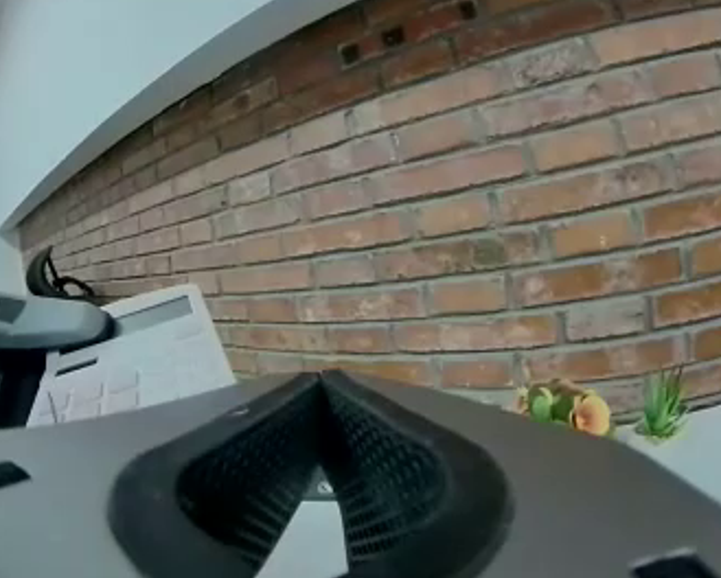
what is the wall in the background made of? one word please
brick

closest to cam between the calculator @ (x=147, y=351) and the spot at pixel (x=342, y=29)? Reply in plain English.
Of the calculator @ (x=147, y=351) and the spot at pixel (x=342, y=29), the one in front from the camera's view is the calculator @ (x=147, y=351).

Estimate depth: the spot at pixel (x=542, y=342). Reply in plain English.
The z-distance from the camera to the spot at pixel (x=542, y=342) is 45.6 centimeters.

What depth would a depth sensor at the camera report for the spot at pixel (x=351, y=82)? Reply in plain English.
From the viewpoint of this photo, the spot at pixel (x=351, y=82) is 46.3 centimeters away.

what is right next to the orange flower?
a spiky green plant

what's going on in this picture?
a wrist or gripper camera with dark ribbed fingers looks toward a brick wall, with a white device with buttons on the left and small plants or flowers on the right.

